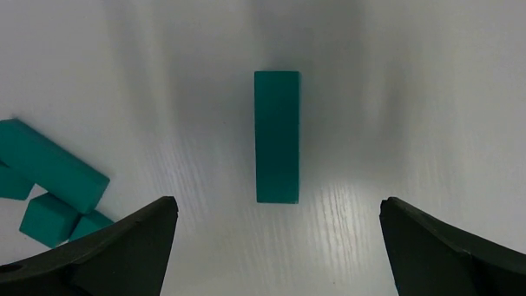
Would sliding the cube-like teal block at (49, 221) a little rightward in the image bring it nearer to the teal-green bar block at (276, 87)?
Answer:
yes
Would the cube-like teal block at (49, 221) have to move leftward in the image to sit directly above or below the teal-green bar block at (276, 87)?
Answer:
no
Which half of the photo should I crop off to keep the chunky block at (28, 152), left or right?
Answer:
right
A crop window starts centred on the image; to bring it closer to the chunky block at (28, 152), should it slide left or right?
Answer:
left
